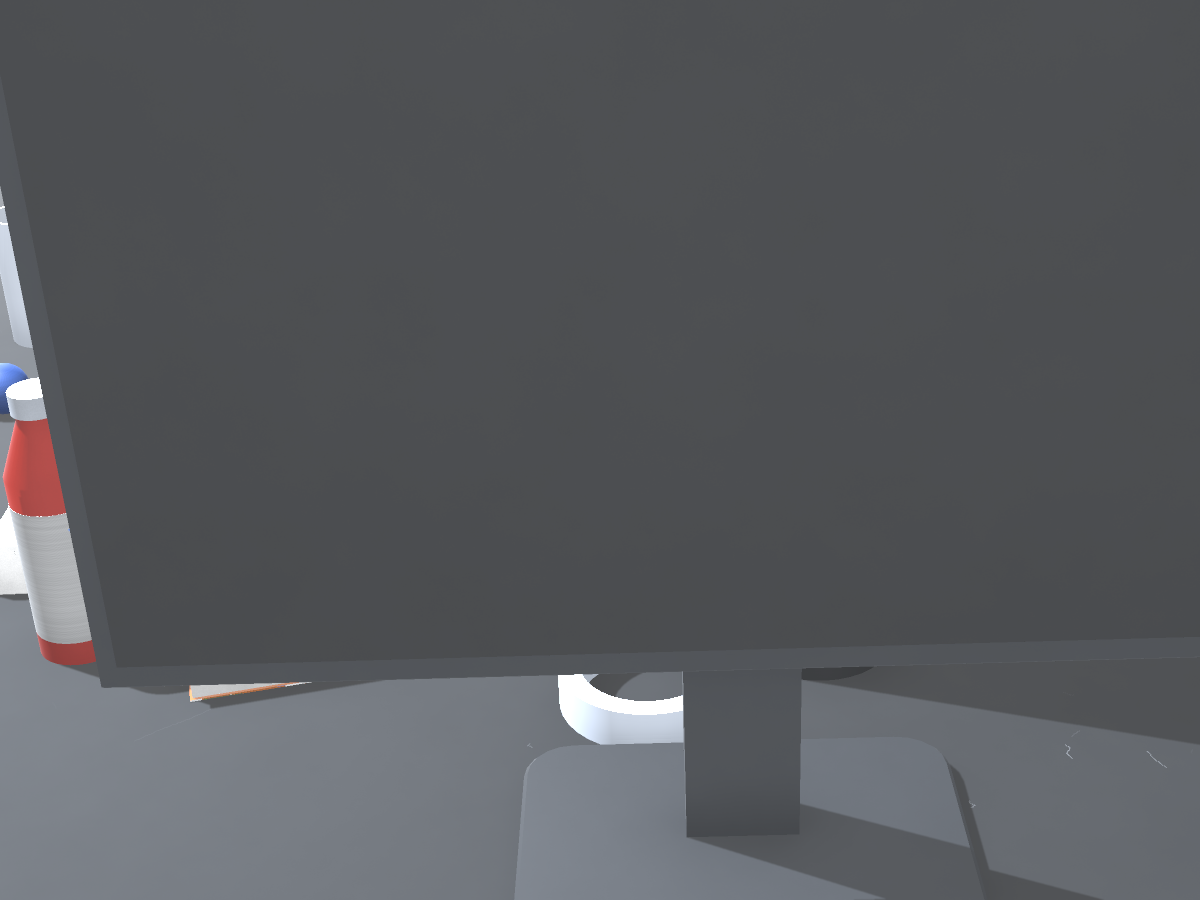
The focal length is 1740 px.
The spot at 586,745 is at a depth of 36.3 inches.
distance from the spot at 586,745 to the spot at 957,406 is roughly 11.8 inches
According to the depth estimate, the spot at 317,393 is 28.9 inches from the camera.
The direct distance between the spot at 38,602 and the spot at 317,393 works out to 14.4 inches.
